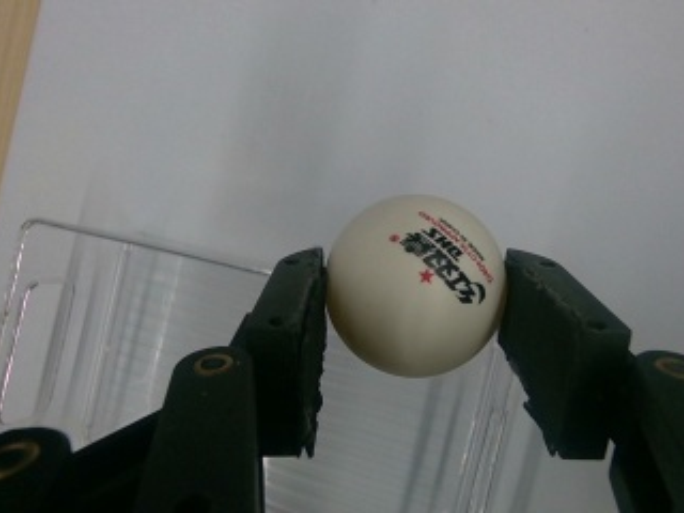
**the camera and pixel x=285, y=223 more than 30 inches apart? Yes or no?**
no

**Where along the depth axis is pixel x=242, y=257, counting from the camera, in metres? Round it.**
About 0.31 metres from the camera.

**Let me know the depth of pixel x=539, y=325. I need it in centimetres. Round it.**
Roughly 8 centimetres from the viewpoint.

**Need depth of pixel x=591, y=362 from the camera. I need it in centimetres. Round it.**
About 6 centimetres from the camera.

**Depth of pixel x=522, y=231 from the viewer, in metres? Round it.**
Pixel x=522, y=231 sits about 0.27 metres away.

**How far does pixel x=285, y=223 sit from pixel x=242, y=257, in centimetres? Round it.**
Somewhere around 4 centimetres.

